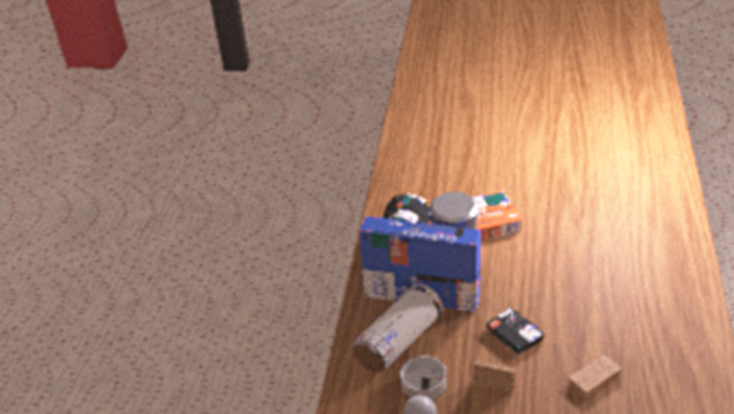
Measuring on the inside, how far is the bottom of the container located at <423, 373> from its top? ~0.8 in
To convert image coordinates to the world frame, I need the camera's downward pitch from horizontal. ~37°
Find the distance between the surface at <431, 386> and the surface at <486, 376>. ~2.8 in
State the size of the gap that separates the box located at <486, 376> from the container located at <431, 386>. ~1.4 in
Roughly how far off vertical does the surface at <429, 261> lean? ~0°
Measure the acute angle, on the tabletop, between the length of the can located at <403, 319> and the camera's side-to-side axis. ~51°
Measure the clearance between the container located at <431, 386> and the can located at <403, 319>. ~0.7 in
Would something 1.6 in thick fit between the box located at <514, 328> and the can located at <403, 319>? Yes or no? Yes
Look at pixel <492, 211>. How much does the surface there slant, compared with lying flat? ~0°
